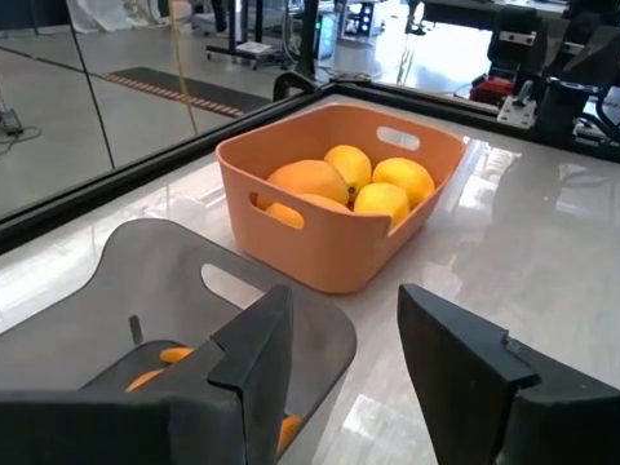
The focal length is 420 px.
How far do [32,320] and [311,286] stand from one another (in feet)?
0.564

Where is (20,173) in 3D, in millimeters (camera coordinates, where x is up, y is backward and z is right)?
(304, -2135, -1498)

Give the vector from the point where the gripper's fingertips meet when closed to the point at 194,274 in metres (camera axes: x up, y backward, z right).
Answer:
(-0.003, -0.119, -0.073)

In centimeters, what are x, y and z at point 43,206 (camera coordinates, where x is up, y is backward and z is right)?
(2.2, -34.4, -22.2)

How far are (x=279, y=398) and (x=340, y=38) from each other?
5.441m

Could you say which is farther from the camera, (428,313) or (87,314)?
(87,314)

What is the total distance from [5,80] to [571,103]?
13.135ft

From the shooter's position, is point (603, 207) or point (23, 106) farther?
point (23, 106)

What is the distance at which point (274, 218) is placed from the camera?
286mm

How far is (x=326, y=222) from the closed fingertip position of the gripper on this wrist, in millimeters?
153

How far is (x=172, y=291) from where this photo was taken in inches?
9.42

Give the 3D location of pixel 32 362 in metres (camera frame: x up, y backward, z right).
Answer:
(-0.062, -0.197, -0.133)

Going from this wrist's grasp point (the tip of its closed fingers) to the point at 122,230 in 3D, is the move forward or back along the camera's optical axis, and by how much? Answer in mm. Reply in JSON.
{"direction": "forward", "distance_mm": 106}

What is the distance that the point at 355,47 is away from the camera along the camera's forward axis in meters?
4.884

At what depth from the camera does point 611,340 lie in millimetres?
298

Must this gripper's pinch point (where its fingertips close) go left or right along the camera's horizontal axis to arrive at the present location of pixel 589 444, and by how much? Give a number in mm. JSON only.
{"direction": "right", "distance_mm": 20}

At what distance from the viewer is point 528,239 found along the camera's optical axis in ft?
1.316

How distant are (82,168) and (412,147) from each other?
2275mm

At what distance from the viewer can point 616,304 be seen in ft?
1.090

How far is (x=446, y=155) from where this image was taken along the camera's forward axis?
0.391 m

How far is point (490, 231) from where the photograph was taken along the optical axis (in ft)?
1.340

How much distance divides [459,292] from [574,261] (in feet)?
0.445

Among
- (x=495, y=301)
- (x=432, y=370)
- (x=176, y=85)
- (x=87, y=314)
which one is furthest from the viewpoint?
(x=176, y=85)

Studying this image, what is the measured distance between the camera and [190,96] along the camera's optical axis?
11.292 ft

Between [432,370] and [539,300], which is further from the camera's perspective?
[539,300]

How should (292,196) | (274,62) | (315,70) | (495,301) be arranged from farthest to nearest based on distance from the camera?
1. (274,62)
2. (315,70)
3. (495,301)
4. (292,196)

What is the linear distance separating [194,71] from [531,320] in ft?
14.152
